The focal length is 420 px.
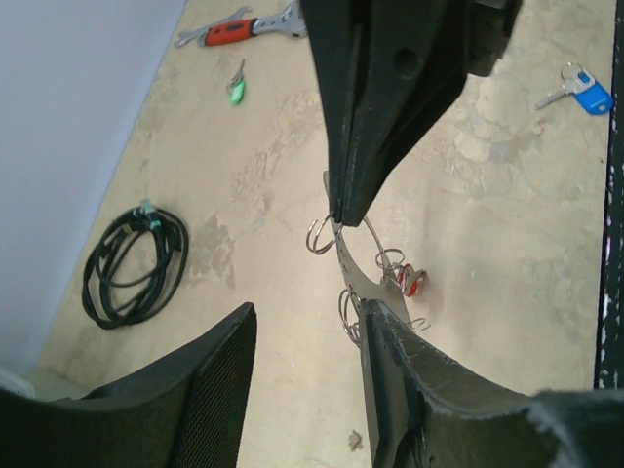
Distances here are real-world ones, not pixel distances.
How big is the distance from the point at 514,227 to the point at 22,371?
2.233 ft

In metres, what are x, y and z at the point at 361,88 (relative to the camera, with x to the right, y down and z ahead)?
(0.017, -0.049, 0.140)

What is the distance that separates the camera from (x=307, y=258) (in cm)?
45.8

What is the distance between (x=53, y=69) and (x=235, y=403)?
0.739 m

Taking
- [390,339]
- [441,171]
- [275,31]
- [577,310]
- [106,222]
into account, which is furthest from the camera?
[106,222]

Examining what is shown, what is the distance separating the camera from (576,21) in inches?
15.64

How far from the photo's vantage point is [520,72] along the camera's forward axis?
408 millimetres

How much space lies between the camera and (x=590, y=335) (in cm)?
30.0

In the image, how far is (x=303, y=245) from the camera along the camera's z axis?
0.468 metres

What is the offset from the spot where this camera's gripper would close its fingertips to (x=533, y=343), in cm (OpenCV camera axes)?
(17.4, 6.1, 16.9)

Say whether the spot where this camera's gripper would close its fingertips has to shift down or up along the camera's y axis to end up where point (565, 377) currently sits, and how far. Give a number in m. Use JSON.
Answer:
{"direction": "down", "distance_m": 0.082}

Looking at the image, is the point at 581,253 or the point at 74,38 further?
the point at 74,38

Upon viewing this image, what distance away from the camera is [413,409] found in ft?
0.242

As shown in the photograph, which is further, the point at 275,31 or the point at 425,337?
the point at 275,31

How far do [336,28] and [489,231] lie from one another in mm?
292

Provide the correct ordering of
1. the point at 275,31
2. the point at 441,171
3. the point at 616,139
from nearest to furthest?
the point at 616,139 < the point at 441,171 < the point at 275,31

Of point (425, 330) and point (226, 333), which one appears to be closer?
point (226, 333)

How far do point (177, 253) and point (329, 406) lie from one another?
0.969 feet

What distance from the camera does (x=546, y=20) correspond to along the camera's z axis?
0.414 metres

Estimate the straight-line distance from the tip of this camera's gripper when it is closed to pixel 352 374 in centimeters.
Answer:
26.1

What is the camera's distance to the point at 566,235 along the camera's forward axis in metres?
0.333

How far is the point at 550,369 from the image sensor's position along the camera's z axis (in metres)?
0.306

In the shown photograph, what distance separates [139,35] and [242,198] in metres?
0.463

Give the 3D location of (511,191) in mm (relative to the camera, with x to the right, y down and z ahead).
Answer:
(181, -38, 370)

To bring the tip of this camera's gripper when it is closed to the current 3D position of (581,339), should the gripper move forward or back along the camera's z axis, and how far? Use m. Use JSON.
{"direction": "forward", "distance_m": 0.154}

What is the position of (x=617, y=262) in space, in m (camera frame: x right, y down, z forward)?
(0.235, 0.022, 0.306)

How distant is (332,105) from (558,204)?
28.5 cm
